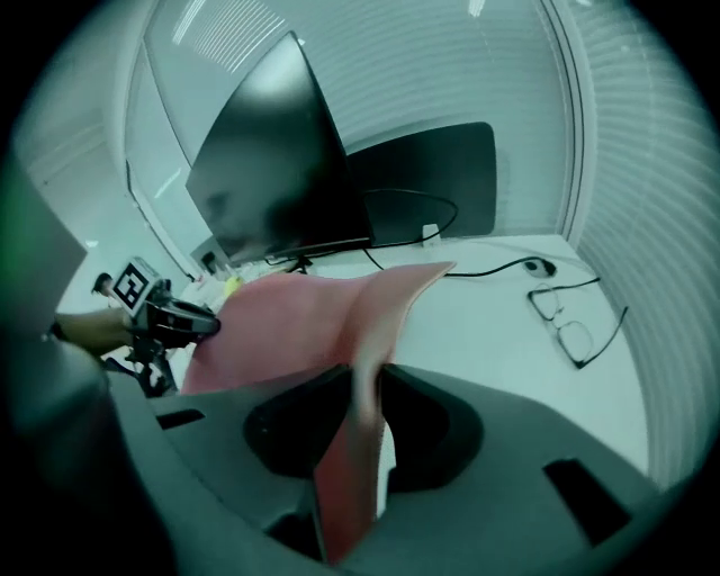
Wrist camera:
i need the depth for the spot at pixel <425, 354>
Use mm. 232 mm
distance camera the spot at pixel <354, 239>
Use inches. 11.9 in
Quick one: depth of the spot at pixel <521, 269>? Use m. 0.262 m
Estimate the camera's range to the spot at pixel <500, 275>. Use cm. 27.5 cm
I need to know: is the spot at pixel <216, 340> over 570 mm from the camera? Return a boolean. False
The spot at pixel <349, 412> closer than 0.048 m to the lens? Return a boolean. False
